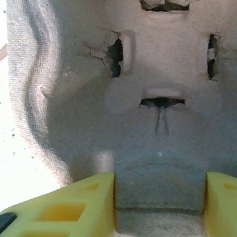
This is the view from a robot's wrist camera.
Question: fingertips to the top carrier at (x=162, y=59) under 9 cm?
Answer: yep

